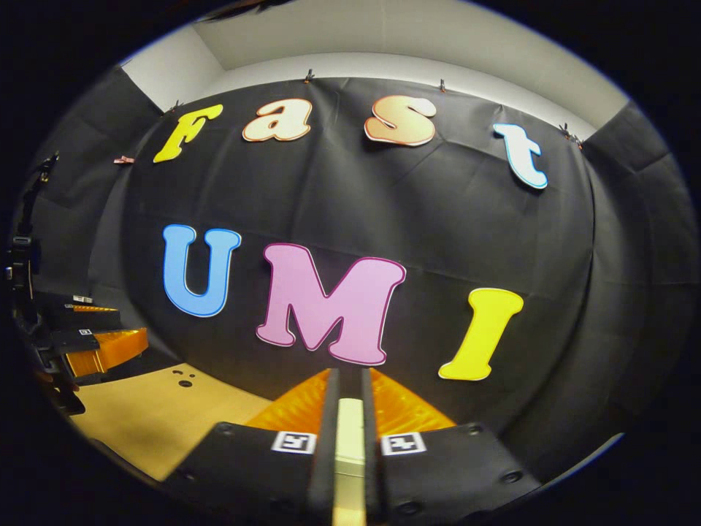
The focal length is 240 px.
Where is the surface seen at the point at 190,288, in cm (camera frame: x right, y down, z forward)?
(-48.5, 8.1, 58.7)

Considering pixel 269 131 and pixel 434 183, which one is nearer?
pixel 434 183

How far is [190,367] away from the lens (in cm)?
70.4

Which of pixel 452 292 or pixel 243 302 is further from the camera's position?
pixel 243 302

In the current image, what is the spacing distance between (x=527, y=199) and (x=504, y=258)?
208 mm

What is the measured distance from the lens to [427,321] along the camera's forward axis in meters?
0.514

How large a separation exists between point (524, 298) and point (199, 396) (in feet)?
3.400

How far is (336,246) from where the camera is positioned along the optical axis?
0.543 metres

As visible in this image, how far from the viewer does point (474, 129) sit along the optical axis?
1.627 ft

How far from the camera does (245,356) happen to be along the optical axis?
604mm

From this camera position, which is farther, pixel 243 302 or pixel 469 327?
pixel 243 302

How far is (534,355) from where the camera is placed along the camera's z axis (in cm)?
46.5

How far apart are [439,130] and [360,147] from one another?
23.1 cm

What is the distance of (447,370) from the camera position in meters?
0.505

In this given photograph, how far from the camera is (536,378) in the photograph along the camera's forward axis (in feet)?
1.514

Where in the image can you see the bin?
[349, 446]

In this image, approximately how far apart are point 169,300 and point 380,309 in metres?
0.670

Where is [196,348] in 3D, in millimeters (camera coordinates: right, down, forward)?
(-542, 333, 637)

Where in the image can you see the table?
(155, 416)
